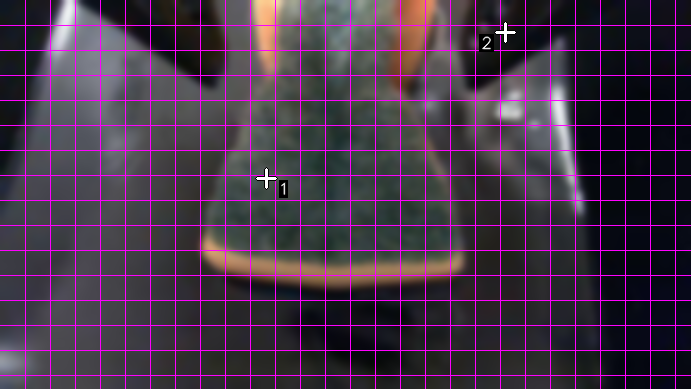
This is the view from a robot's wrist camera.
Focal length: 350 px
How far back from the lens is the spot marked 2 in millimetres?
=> About 74 millimeters.
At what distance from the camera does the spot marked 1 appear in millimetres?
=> About 84 millimeters.
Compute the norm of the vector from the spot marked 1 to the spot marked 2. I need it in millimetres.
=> About 62 millimeters.
